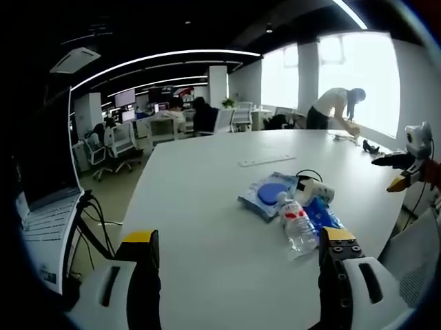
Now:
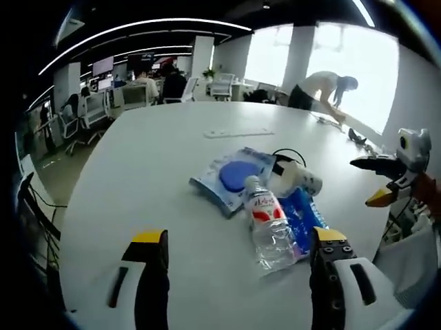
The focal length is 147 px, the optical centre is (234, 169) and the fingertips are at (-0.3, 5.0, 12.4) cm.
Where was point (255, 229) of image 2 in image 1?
[287, 225]
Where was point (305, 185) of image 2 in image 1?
[321, 195]
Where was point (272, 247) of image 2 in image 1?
[300, 237]
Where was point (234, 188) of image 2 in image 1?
[270, 201]
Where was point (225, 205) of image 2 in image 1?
[265, 213]
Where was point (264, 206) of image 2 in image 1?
[292, 209]
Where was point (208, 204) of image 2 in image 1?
[251, 215]
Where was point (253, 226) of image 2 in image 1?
[286, 223]
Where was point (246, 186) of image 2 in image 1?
[278, 200]
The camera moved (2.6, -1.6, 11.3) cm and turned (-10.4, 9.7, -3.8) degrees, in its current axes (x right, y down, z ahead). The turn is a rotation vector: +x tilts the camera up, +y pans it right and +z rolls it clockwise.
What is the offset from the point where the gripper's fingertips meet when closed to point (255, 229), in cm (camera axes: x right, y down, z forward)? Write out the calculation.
In image 1: (287, 225)
Lens distortion: too large to triangulate
Estimated depth ≈ 19.8 cm
Right of the camera ≈ 3.0 cm
Down from the camera ≈ 8.7 cm
From the fingertips = (right, down, depth) - fingertips = (3.0, 8.7, 19.8) - (-0.3, 5.0, 12.4) = (3.3, 3.7, 7.4) cm
Between the fingers? no
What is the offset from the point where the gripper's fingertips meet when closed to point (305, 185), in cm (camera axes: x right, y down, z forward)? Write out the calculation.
In image 1: (321, 195)
Lens distortion: too large to triangulate
Estimated depth ≈ 27.6 cm
Right of the camera ≈ 14.6 cm
Down from the camera ≈ 3.4 cm
From the fingertips = (right, down, depth) - fingertips = (14.6, 3.4, 27.6) - (-0.3, 5.0, 12.4) = (14.9, -1.6, 15.2) cm
Between the fingers? no
